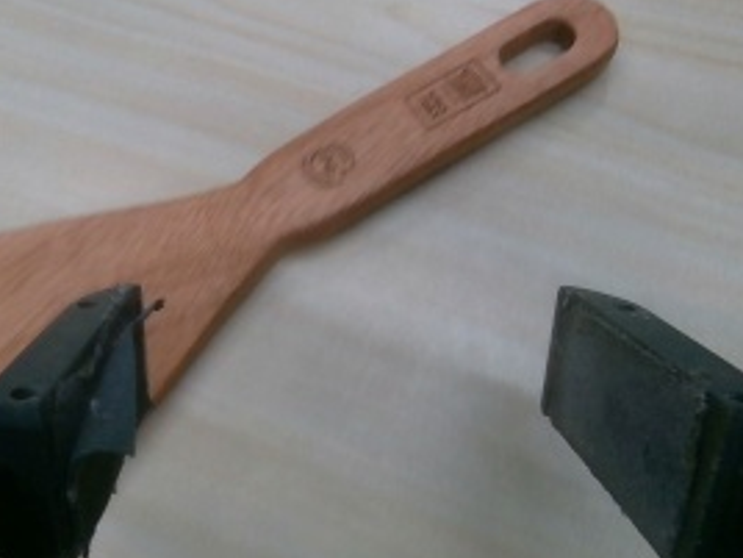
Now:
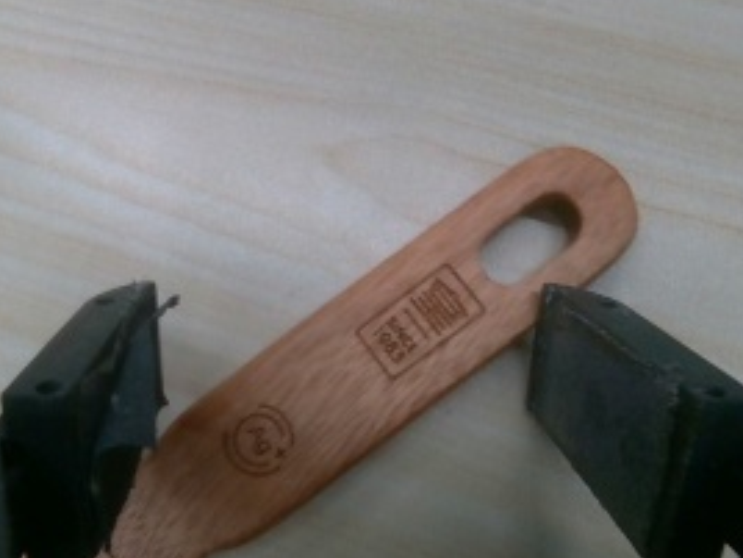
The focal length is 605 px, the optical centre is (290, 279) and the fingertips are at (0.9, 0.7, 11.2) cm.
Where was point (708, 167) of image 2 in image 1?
[676, 16]
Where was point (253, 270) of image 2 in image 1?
[330, 76]
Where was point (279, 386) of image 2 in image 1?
[346, 130]
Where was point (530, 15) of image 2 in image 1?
out of view
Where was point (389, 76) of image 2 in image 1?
out of view
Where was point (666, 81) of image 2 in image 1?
out of view
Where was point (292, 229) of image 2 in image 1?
[362, 52]
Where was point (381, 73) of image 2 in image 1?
out of view
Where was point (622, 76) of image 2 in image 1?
out of view
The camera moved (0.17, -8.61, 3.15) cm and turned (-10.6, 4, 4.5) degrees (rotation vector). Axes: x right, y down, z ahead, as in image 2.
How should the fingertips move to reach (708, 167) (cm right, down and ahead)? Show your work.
Same point in image 1: (676, 16)
Lens distortion: small
With the camera's turn undone = (676, 16) rotated by (10.6, -4, -4.5) degrees = (629, -147)
Disparity in y = -147 − 167 = -314 px
Pixels from centre = -147 − 279 = -426 px
Depth = (focal length × move down − pixels from centre × move ahead) / disparity = (605 × (-8.61) − (-426) × 3.15) / (-314) = (-5209.05 − (-1341.9)) / (-314) = -3867.15 / (-314) = 12.3 cm
Right of the camera = (x − centre x) × depth / focal length = (708 − 290) × 12.3 / 605 = 8.5 cm
Down from the camera = (y − centre y) × depth / focal length = (167 − 279) × 12.3 / 605 = -2.3 cm
From the fingertips = (right, down, depth) − fingertips = (8.5, -2.3, 12.3) − (0.9, 0.7, 11.2) = (7.6, -3.0, 1.1) cm
Between the fingers? no
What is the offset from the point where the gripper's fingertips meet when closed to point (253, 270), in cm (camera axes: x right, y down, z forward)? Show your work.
Same point in image 1: (330, 76)
Lens distortion: small
With the camera's turn undone = (330, 76) rotated by (10.6, -4, -4.5) degrees = (267, -59)
Disparity in y = -59 − 270 = -329 px
Pixels from centre = -59 − 279 = -338 px
Depth = (focal length × move down − pixels from centre × move ahead) / disparity = (605 × (-8.61) − (-338) × 3.15) / (-329) = (-5209.05 − (-1064.7)) / (-329) = -4144.35 / (-329) = 12.6 cm
Right of the camera = (x − centre x) × depth / focal length = (253 − 290) × 12.6 / 605 = -0.8 cm
Down from the camera = (y − centre y) × depth / focal length = (270 − 279) × 12.6 / 605 = -0.2 cm
From the fingertips = (right, down, depth) − fingertips = (-0.8, -0.2, 12.6) − (0.9, 0.7, 11.2) = (-1.7, -0.9, 1.4) cm
Between the fingers? no
